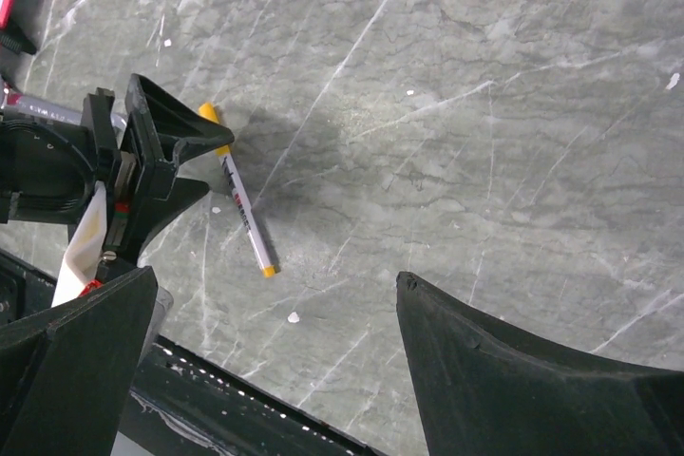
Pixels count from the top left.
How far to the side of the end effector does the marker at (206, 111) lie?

left 5.9 cm

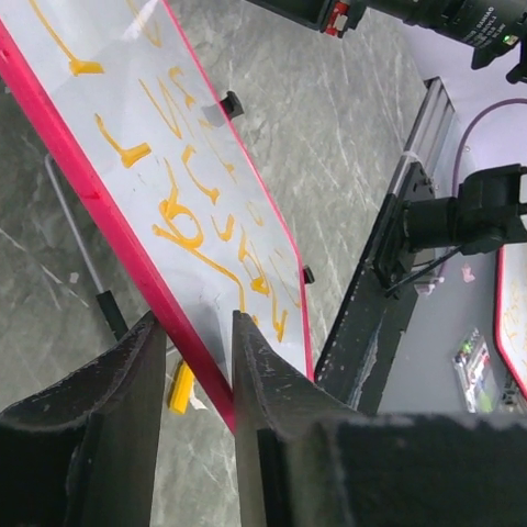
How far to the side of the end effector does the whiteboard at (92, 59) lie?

left 3.4 cm

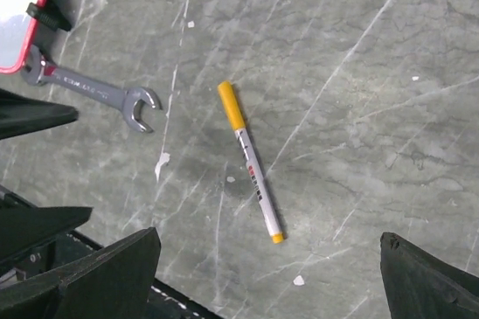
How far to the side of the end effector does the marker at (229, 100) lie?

left 3.9 cm

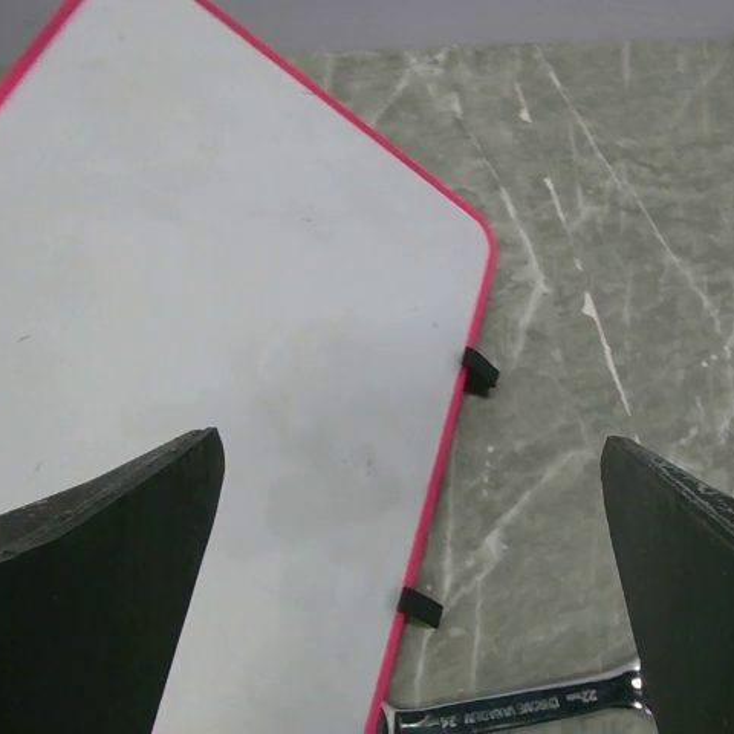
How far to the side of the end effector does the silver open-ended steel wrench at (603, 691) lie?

right 9.9 cm

